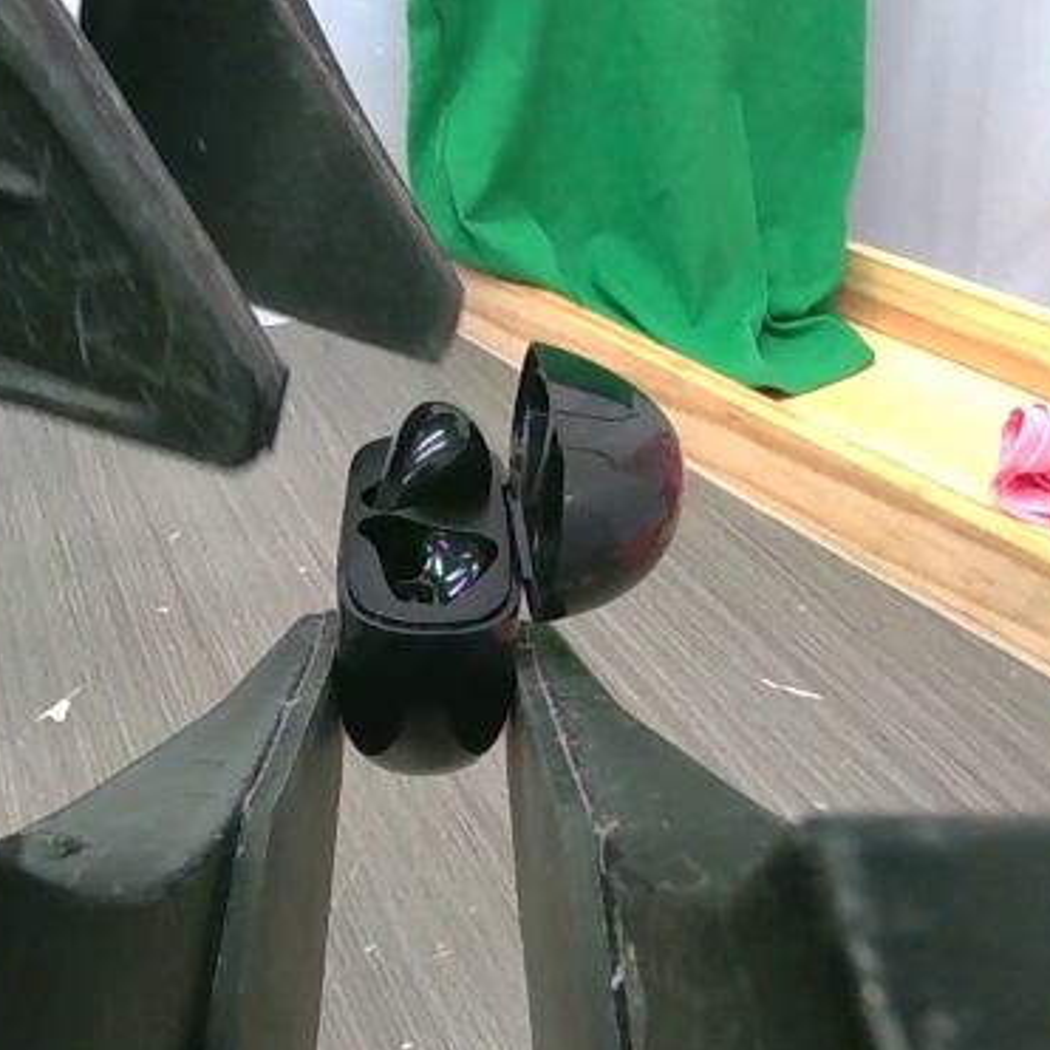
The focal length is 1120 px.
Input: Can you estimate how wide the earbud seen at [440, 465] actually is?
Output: 13mm
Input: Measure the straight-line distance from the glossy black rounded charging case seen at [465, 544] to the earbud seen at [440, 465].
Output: 12mm
